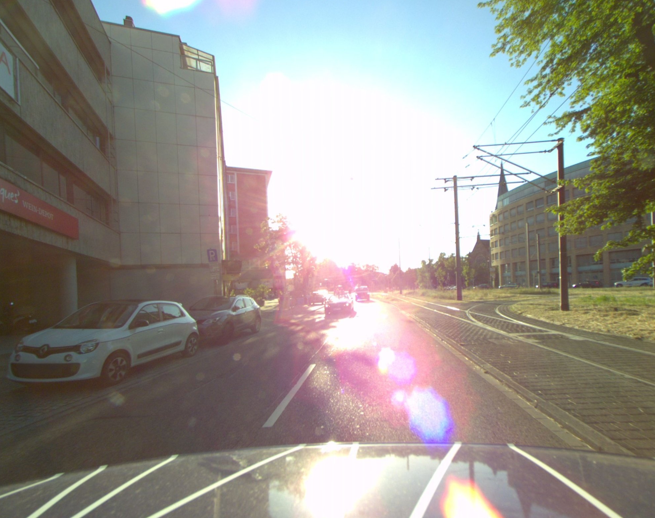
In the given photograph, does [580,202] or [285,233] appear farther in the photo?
[285,233]

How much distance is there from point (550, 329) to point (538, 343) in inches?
98.7

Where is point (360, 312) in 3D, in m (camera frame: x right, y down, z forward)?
(2.38, 3.77, 20.68)

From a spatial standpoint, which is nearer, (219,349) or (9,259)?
(219,349)

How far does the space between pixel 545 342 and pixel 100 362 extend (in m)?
9.79

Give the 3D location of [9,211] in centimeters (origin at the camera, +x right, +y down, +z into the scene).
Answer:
(-928, -129, 1012)

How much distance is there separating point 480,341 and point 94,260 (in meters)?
18.1

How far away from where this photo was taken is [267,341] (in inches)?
426

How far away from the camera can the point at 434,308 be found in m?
18.9

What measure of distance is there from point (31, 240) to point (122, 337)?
26.8ft

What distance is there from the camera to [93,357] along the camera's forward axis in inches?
218

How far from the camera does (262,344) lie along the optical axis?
10.3 meters

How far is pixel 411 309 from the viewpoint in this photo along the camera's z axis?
20016mm

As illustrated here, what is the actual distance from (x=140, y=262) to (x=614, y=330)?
23.4 metres

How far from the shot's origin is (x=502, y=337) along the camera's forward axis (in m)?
8.23

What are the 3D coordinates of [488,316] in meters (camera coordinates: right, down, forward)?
(7.53, 2.68, 13.13)

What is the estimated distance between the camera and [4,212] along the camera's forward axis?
390 inches

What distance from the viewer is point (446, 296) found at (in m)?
31.0

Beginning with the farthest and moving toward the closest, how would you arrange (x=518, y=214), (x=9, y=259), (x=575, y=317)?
(x=518, y=214)
(x=9, y=259)
(x=575, y=317)

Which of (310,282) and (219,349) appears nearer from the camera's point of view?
(219,349)

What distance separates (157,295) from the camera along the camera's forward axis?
65.8ft

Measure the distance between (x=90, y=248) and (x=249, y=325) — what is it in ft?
32.5

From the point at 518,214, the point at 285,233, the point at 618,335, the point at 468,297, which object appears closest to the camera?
the point at 618,335
